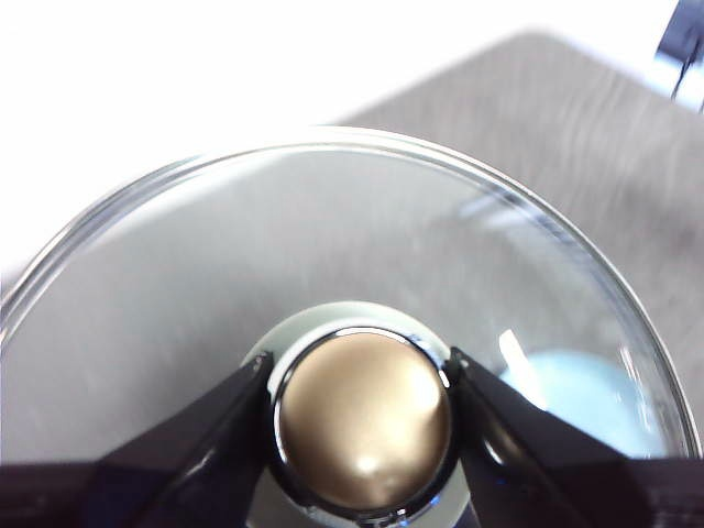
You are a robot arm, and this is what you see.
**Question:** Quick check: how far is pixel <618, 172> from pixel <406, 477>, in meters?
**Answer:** about 0.773 meters

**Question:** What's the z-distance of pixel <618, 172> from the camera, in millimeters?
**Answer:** about 747 millimeters

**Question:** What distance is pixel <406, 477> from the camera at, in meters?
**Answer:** about 0.096 meters

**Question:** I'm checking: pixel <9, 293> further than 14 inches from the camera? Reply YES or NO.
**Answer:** NO

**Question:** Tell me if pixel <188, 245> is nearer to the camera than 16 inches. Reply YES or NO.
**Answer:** NO

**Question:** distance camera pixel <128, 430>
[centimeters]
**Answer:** about 52.0 centimeters

